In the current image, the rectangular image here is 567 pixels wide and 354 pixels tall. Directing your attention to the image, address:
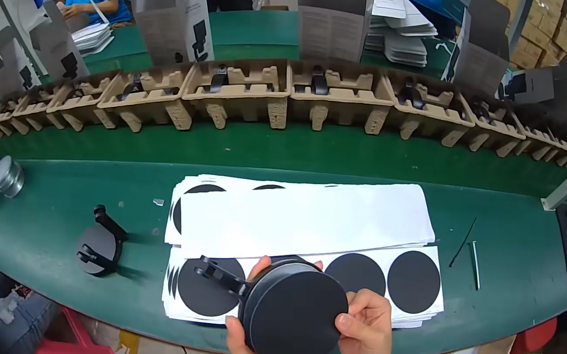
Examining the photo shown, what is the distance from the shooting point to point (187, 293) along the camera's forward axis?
32.3 cm

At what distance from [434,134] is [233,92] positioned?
488 mm

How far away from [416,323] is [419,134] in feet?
1.462

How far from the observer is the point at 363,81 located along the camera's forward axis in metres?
0.571

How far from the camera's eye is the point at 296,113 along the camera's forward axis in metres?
0.578

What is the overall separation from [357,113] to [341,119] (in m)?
0.042

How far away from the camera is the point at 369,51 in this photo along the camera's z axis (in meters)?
0.839

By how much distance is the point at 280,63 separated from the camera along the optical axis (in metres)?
0.567

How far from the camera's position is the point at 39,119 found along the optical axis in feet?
1.938

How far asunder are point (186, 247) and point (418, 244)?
352mm

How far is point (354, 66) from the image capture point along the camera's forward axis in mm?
590

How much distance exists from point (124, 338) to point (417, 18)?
5.646ft

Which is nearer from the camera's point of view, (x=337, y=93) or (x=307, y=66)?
(x=337, y=93)

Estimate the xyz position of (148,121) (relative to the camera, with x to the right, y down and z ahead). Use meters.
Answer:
(-0.331, -0.144, 0.598)

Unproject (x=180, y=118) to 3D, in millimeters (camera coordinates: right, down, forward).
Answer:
(-223, -132, 550)

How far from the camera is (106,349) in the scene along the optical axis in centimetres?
83.5

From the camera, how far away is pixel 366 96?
51.1cm

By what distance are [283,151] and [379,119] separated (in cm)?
22.6

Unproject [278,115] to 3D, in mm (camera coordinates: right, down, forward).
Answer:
(-8, -128, 555)
